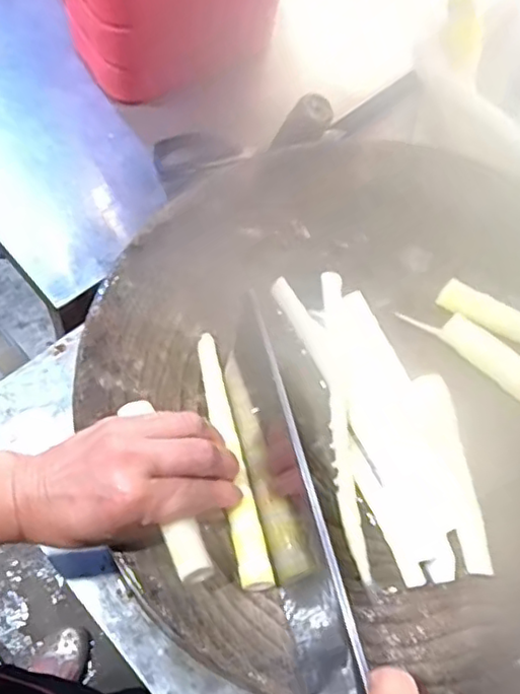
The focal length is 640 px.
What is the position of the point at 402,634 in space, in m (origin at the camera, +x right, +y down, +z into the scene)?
(0.086, 0.172, 0.368)

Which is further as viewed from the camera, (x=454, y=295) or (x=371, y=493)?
(x=454, y=295)

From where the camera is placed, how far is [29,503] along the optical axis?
330 millimetres

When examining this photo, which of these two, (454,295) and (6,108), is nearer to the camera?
(454,295)

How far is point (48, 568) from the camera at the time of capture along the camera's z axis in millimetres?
1183

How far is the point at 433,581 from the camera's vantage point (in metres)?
0.38

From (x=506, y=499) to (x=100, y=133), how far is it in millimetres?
485

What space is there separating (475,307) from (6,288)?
705mm

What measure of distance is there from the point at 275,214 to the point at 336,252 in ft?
0.17

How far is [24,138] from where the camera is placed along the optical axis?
636 mm

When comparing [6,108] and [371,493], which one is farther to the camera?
[6,108]

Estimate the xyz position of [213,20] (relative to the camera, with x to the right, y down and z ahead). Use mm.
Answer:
(-48, -282, 651)

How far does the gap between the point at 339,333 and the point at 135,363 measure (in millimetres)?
135

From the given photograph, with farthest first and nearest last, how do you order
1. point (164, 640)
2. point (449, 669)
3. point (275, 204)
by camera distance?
point (275, 204)
point (164, 640)
point (449, 669)

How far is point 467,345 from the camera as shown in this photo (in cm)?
46.0

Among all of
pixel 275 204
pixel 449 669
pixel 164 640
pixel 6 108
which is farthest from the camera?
pixel 6 108

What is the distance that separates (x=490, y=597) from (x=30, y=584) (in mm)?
1029

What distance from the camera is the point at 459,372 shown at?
0.46m

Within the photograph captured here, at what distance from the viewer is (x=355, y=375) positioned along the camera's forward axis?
16.89 inches

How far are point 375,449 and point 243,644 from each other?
0.15 meters

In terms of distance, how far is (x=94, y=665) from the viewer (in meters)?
1.08

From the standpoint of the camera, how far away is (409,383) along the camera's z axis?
437mm

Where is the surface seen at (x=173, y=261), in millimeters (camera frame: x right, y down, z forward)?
(-63, -56, 471)
